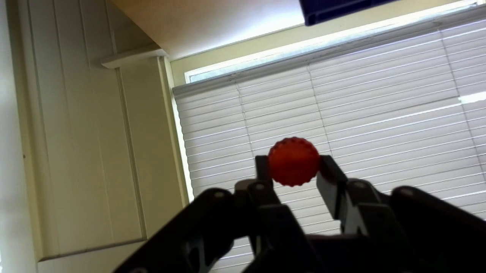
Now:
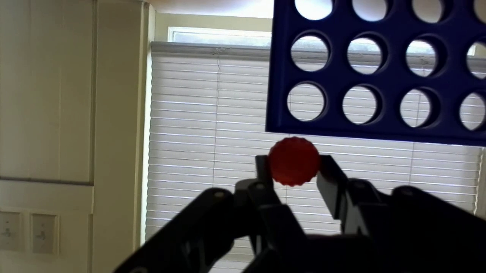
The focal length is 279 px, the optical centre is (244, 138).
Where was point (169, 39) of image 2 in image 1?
[187, 82]
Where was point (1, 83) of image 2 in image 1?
[50, 164]
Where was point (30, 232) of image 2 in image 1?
out of view
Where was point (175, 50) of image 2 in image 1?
[195, 88]
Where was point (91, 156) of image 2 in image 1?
[139, 210]
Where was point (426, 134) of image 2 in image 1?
moved
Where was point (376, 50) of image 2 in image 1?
[385, 29]
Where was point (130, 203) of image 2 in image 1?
hidden
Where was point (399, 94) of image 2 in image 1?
moved
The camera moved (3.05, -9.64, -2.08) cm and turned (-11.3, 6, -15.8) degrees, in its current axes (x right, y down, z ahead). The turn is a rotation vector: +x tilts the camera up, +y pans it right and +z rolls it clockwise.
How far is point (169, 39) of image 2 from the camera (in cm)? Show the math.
In image 1: (187, 82)
Lens distortion: small
Without the rotation = (187, 82) rotated by (11.3, -6, 15.8) degrees = (178, 1)
Shift in y = 1 − 39 = -38 px
Pixels from centre = 1 − 138 = -137 px
Depth = (focal length × move down − pixels from centre × move ahead) ÷ shift = (279 × (-9.64) − (-137) × (-2.08)) ÷ (-38) = (-2689.56 − 284.96) ÷ (-38) = -2974.52 ÷ (-38) = 78.3 cm
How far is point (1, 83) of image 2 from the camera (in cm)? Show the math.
In image 1: (50, 164)
Lens distortion: small
Without the rotation = (50, 164) rotated by (11.3, -6, 15.8) degrees = (7, 45)
Shift in y = 45 − 83 = -38 px
Pixels from centre = 45 − 138 = -93 px
Depth = (focal length × move down − pixels from centre × move ahead) ÷ shift = (279 × (-9.64) − (-93) × (-2.08)) ÷ (-38) = (-2689.56 − 193.44) ÷ (-38) = -2883 ÷ (-38) = 75.9 cm
